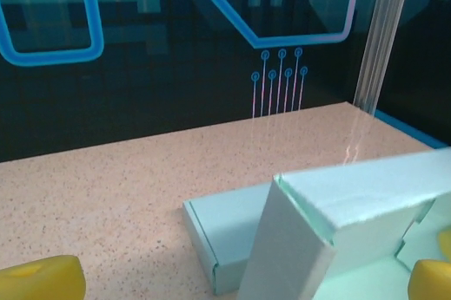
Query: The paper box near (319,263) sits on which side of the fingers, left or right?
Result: Right.
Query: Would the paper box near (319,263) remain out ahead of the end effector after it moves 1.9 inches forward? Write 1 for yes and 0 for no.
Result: 0
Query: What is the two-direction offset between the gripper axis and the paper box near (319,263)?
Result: Right by 1.1 inches / down by 0.8 inches.
